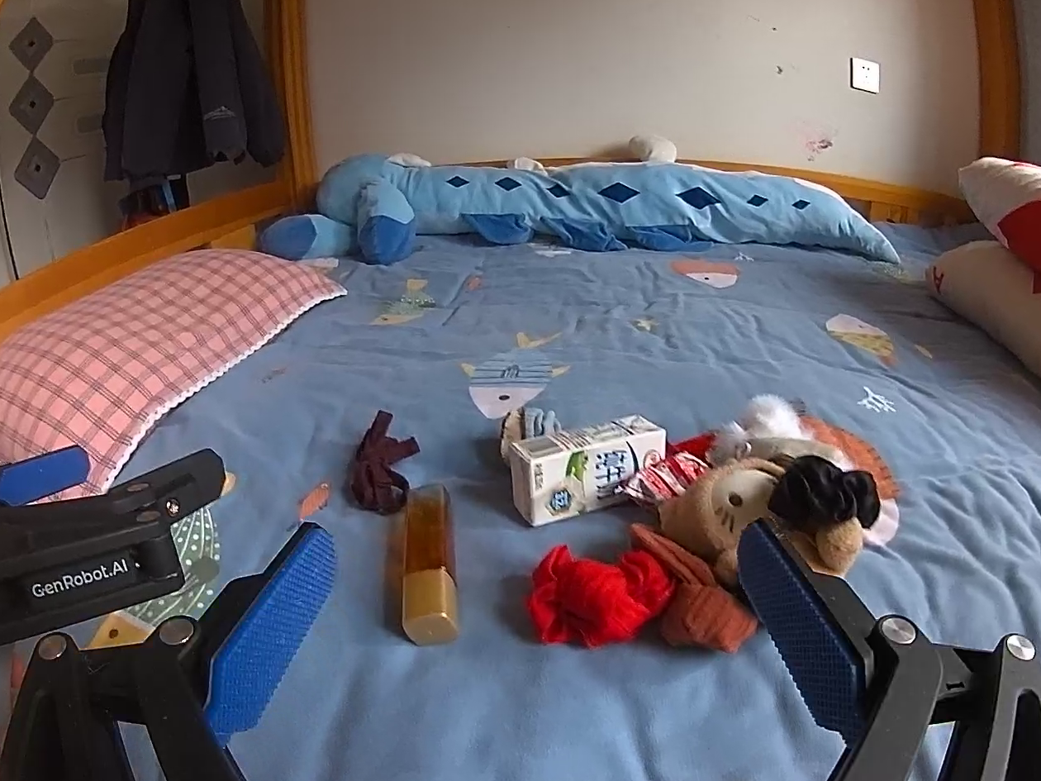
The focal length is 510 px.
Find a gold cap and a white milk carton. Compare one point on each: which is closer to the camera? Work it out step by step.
Gold cap: at (430, 608), depth ≈ 25.9 cm
White milk carton: at (588, 469), depth ≈ 35.1 cm
Comparison: 25.9 < 35.1
Closer to the camera: gold cap
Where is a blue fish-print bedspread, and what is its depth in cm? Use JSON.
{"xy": [537, 738], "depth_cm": 21.0}
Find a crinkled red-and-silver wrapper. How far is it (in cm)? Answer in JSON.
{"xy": [661, 478], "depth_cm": 35.1}
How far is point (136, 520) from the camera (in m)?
0.097
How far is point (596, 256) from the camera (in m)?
0.993
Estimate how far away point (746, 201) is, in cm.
98.9
